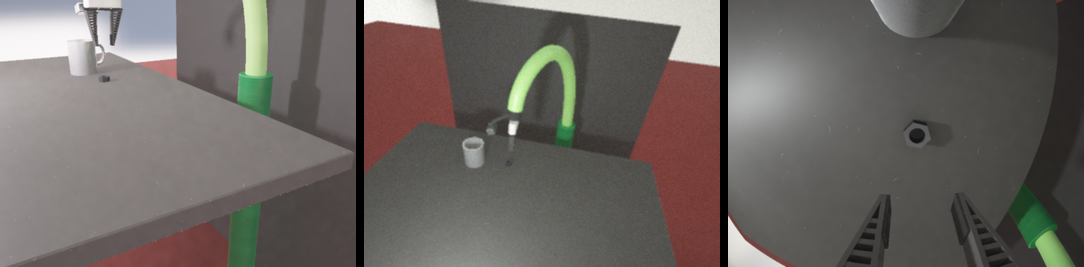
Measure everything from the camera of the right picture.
### Fingertips to the nut at x=918, y=141: how far? Reply in plain English.
The nut at x=918, y=141 is 8.8 cm away.

